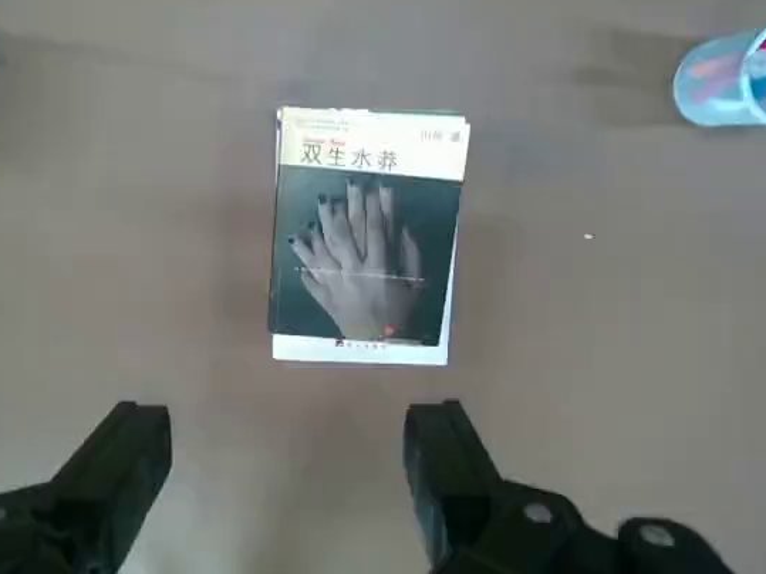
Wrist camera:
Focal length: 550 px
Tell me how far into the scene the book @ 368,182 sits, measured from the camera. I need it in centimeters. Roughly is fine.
49 cm
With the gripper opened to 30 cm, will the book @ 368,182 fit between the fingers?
yep
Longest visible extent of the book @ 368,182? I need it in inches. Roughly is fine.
9 in
